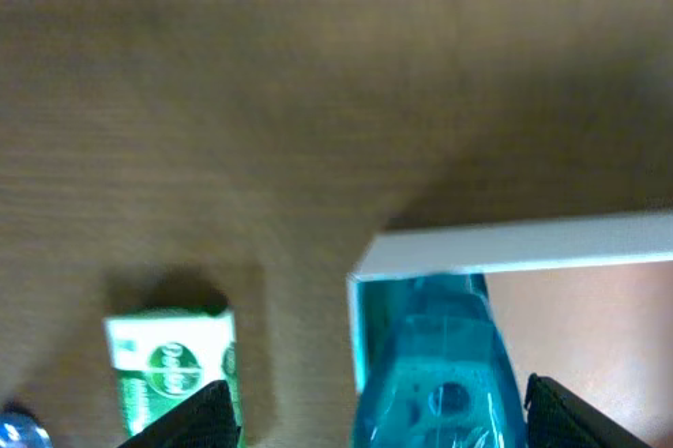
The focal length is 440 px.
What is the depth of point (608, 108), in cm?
20.7
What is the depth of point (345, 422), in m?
0.240
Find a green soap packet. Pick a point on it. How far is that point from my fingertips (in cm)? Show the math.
Where the fingertips would meet: pixel (381, 402), depth ≈ 9.5 cm
Green soap packet: pixel (170, 345), depth ≈ 21.0 cm
Forward = object depth - fingertip depth = 21.0 - 9.5 = 11.5 cm
Right of the fingertips ≈ -10.2 cm
Down from the fingertips ≈ 1.4 cm
Straight-line distance = √(forward² + right² + down²) = √(11.5² + (-10.2)² + 1.4²) = 15.4 cm
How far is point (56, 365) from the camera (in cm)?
24.9
